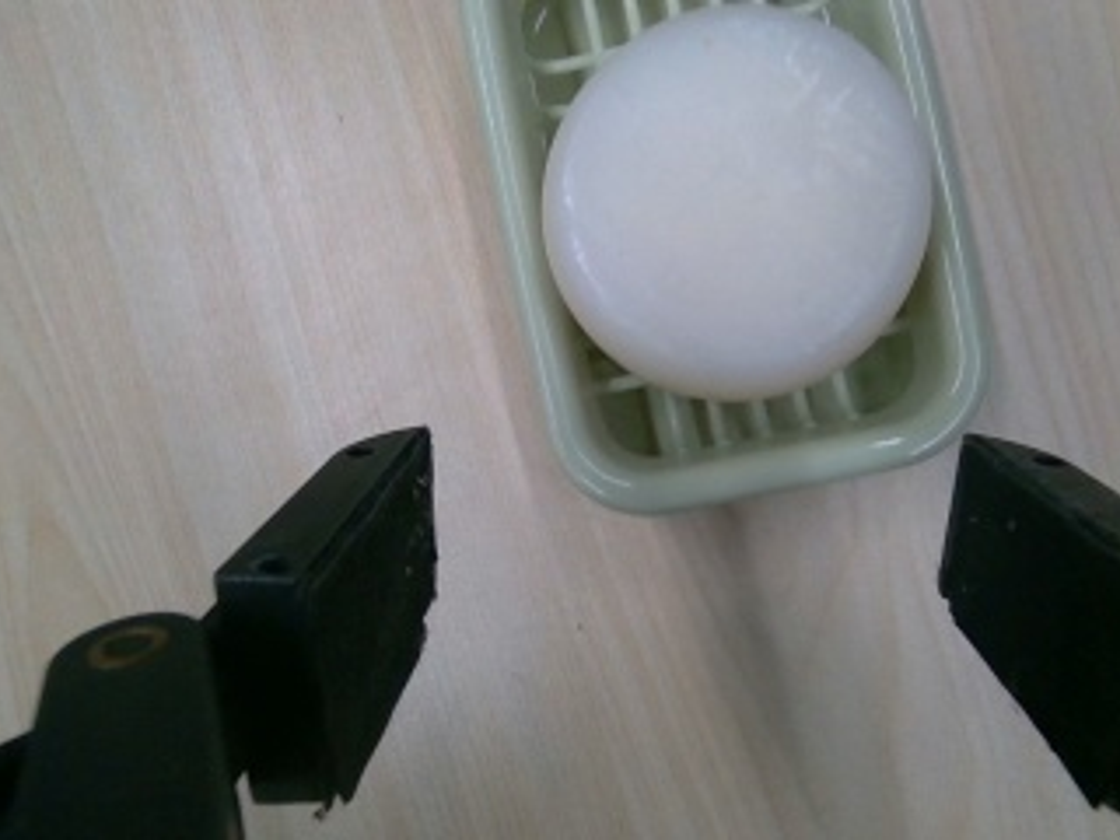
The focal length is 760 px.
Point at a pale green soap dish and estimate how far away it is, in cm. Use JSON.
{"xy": [663, 453], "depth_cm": 15.9}
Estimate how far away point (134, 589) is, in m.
0.183
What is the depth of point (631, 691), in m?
0.177
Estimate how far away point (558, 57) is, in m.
0.164
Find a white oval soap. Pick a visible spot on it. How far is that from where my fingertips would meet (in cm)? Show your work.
Where the fingertips would meet: at (674, 478), depth ≈ 11.2 cm
White oval soap: at (736, 176), depth ≈ 12.2 cm
Ahead = object depth − fingertip depth = 12.2 − 11.2 = 1.0 cm
Right of the fingertips ≈ 1.1 cm
Down from the fingertips ≈ -4.8 cm
Total distance = √(ahead² + right² + down²) = √(1.0² + 1.1² + (-4.8)²) = 5.0 cm
